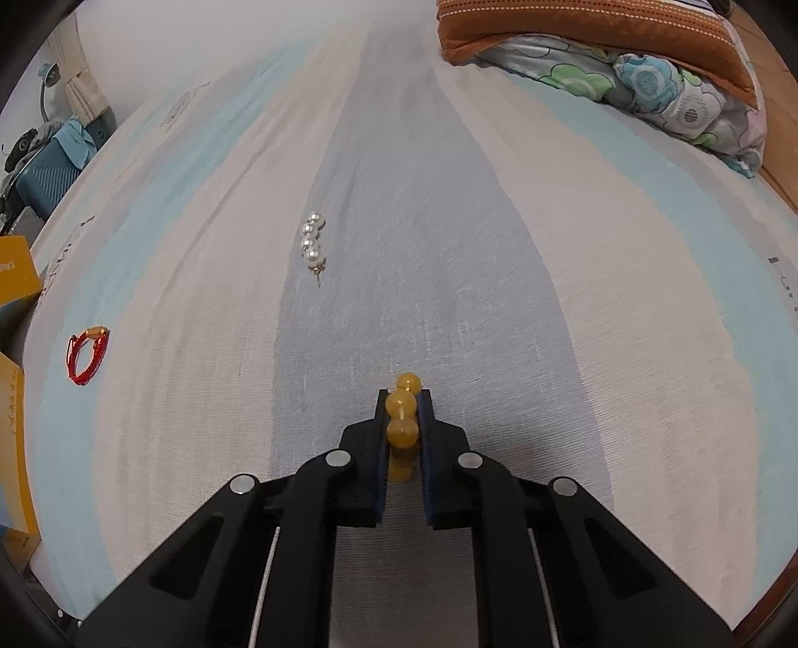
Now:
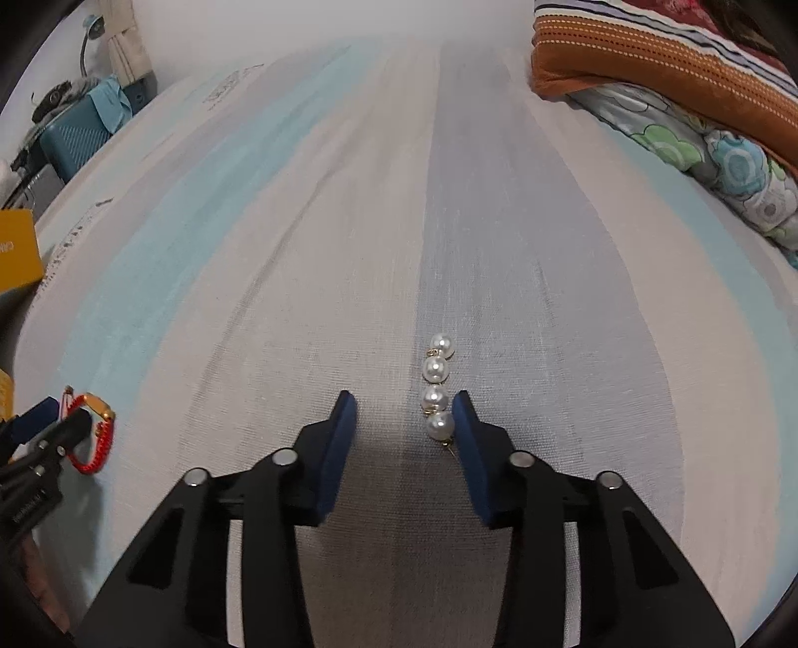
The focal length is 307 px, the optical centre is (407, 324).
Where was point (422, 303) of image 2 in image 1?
[308, 205]
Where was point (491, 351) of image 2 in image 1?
[352, 220]
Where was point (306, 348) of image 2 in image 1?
[234, 245]
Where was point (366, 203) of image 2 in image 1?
[282, 163]
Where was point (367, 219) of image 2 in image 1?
[281, 172]
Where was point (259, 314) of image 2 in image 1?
[207, 238]
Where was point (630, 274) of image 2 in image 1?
[492, 163]
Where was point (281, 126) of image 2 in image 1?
[226, 130]
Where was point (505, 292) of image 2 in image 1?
[370, 188]
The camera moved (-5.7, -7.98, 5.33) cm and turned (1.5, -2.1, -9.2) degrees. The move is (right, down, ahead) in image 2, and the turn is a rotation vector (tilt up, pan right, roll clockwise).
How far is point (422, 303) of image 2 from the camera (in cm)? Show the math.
Same point in image 1: (308, 205)
Lens distortion: too large to triangulate
Depth ≈ 15.4 cm
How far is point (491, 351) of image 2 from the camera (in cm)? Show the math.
Same point in image 1: (352, 220)
Lens distortion: small
With the camera's turn undone = (352, 220) rotated by (-1.5, 2.1, 9.2) degrees = (380, 223)
Parallax in y = 223 - 351 = -128 px
Pixels from centre = 223 - 324 = -101 px
Depth = (focal length · move down - pixels from centre · move ahead) / parallax = (307 · (-7.98) - (-101) · 5.33) / (-128) = (-2449.86 - (-538.33)) / (-128) = -1911.53 / (-128) = 14.9 cm
